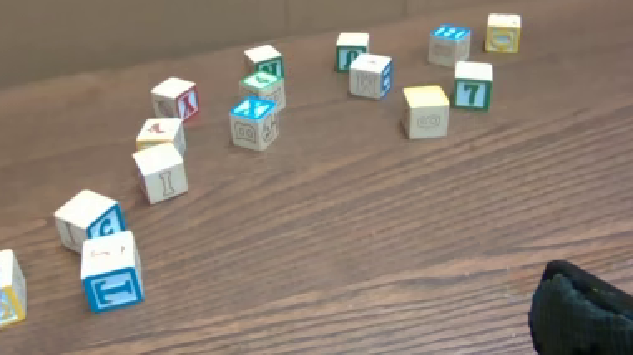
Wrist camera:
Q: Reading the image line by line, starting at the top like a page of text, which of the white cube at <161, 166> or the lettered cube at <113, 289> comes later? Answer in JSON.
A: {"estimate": "the lettered cube"}
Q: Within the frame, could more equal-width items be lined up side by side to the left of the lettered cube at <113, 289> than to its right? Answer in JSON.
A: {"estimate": "no"}
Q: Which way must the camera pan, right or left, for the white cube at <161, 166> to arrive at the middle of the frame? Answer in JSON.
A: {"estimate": "left"}
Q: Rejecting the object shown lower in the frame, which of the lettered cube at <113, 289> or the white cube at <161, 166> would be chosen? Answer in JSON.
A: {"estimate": "the white cube"}
